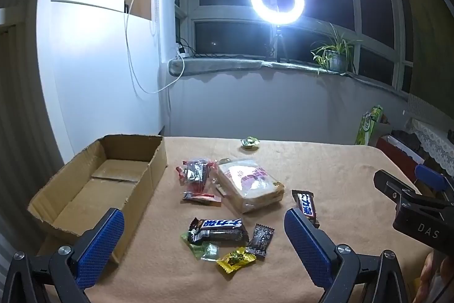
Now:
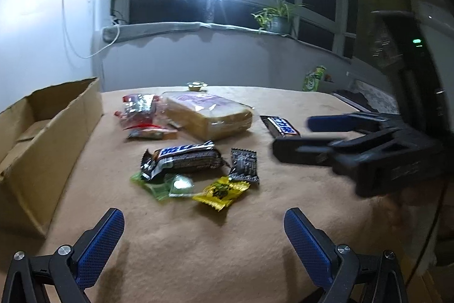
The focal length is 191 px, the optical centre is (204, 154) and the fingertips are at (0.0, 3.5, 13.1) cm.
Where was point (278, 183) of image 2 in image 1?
[280, 258]
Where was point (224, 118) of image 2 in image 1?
[257, 199]
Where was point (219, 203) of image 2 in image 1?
[230, 268]
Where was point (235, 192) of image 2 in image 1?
[244, 261]
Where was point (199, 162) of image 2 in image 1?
[227, 236]
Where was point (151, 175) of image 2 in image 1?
[194, 238]
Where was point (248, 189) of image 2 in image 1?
[256, 260]
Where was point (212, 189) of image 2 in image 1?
[229, 257]
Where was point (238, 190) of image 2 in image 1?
[247, 260]
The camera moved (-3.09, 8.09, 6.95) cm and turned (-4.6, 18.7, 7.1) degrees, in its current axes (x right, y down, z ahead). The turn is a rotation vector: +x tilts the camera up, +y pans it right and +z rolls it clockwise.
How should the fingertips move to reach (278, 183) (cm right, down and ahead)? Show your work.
In image 1: (280, 258)
Lens distortion: too large to triangulate
Estimated depth ≈ 17.3 cm
Right of the camera ≈ 7.1 cm
Down from the camera ≈ 2.8 cm
From the fingertips = (right, down, depth) − fingertips = (7.1, 2.8, 17.3) − (0.0, 3.5, 13.1) = (7.1, -0.7, 4.2) cm
Between the fingers? no
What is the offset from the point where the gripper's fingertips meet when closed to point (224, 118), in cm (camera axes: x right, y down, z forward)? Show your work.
In image 1: (257, 199)
Lens distortion: small
Corrected for the turn = (257, 199) rotated by (4.6, -18.7, -7.1) degrees = (197, 179)
Disparity in y = 179 − 118 = 61 px
Pixels from centre = 179 − 154 = 25 px
Depth = (focal length × move down − pixels from centre × move ahead) / disparity = (191 × 8.09 − 25 × 6.95) / 61 = (1545.19 − 173.75) / 61 = 1371.44 / 61 = 22.5 cm
Right of the camera = (x − centre x) × depth / focal length = (224 − 204) × 22.5 / 191 = 2.4 cm
Down from the camera = (y − centre y) × depth / focal length = (118 − 154) × 22.5 / 191 = -4.2 cm
From the fingertips = (right, down, depth) − fingertips = (2.4, -4.2, 22.5) − (0.0, 3.5, 13.1) = (2.4, -7.7, 9.4) cm
Between the fingers? no
